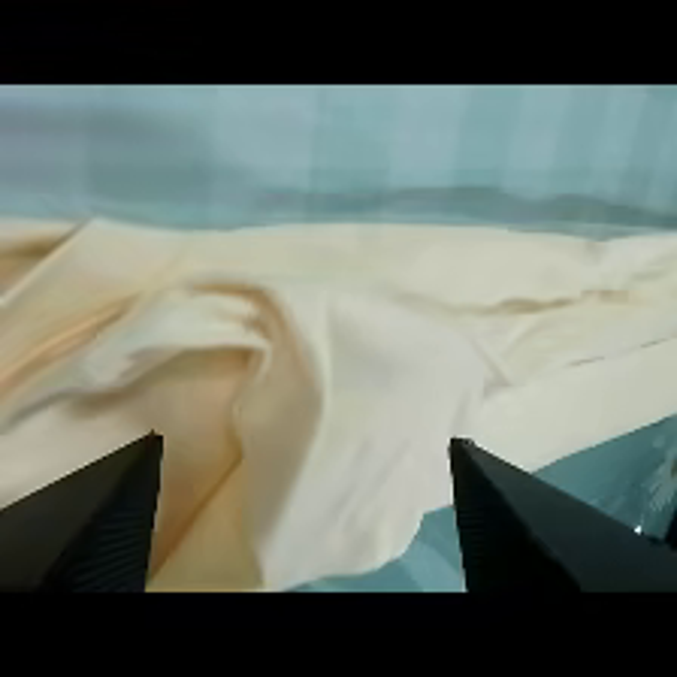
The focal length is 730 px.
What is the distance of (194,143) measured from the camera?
0.211m

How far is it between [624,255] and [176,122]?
327 mm

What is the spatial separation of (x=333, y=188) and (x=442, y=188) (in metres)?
0.062

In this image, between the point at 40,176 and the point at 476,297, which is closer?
the point at 40,176

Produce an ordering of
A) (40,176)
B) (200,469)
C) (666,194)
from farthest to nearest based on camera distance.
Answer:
(666,194)
(200,469)
(40,176)

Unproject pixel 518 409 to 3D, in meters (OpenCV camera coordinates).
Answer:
(0.119, 0.035, 0.426)

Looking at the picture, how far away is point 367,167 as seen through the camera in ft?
0.862

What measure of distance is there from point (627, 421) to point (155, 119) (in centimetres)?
47.3

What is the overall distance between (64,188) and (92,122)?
19 millimetres

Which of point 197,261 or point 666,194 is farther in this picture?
point 666,194

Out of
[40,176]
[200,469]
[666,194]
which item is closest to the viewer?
[40,176]

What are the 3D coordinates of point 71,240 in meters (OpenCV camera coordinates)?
(-0.066, -0.030, 0.195)

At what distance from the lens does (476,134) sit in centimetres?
29.6

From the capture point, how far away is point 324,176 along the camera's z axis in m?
0.251

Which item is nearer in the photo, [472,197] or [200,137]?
[200,137]

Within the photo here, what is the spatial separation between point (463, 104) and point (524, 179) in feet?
0.215

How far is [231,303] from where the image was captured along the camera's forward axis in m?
0.244

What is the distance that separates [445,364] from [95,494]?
0.266m

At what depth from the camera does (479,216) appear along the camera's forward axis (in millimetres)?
322

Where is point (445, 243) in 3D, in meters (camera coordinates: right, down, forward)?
(0.056, -0.046, 0.314)

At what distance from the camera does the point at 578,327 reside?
43.4cm

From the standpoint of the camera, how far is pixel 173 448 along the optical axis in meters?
0.253

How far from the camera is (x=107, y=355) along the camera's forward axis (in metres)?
0.218
